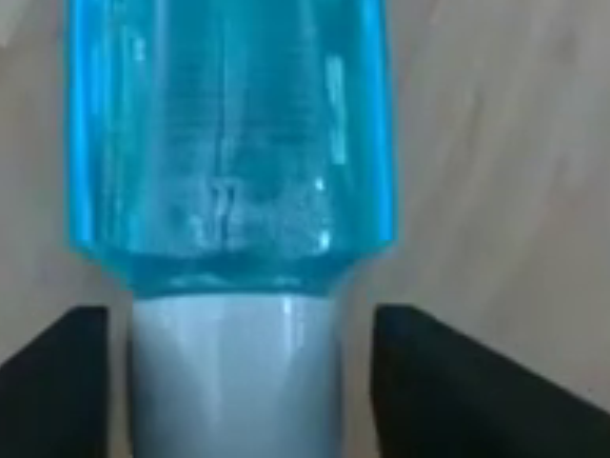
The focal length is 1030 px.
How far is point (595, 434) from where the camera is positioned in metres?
0.08

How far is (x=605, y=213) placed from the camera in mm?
133

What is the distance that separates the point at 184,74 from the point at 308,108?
1.3 cm

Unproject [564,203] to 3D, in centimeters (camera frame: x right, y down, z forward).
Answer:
(3.1, -0.3, 13.2)

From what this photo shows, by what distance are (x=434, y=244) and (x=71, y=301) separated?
0.04m

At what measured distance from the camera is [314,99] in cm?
10.5

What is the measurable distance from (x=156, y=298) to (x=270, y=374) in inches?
0.53

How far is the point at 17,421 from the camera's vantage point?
76mm

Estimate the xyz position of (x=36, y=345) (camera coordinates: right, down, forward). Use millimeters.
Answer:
(-25, 11, 92)

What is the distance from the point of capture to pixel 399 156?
0.13m

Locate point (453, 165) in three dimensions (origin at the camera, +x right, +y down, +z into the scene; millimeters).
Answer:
(18, -8, 131)

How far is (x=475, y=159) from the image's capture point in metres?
0.13

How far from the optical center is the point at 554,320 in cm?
12.9

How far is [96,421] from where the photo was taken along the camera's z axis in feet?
0.29

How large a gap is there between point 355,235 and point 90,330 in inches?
1.08

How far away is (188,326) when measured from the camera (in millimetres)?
101

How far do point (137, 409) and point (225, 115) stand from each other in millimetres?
31
